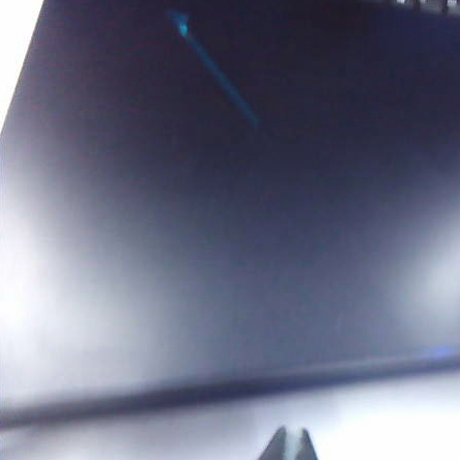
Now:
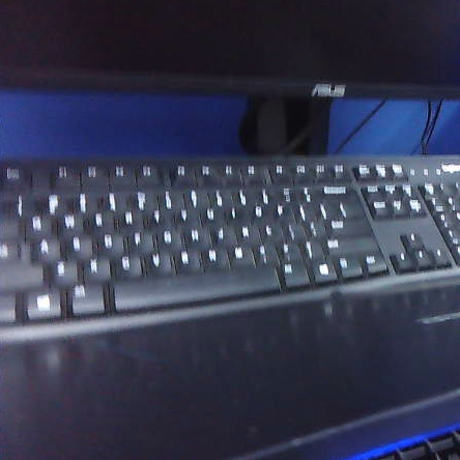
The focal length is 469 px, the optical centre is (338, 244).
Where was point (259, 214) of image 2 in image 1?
out of view
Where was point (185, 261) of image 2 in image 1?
out of view
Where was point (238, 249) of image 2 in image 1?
out of view
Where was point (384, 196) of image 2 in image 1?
out of view
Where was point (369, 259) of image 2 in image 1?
[450, 3]
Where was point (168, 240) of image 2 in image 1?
out of view
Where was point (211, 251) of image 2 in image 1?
out of view
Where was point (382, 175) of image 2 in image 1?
out of view
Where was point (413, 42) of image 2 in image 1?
out of view
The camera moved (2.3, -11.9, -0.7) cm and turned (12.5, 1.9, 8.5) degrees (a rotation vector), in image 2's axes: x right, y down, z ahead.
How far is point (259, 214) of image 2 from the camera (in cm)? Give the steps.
Match in image 1: out of view, so can't triangulate
Depth by eye: about 37.9 cm
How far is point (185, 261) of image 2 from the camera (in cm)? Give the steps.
Match in image 1: out of view, so can't triangulate
Depth by eye: about 33.4 cm
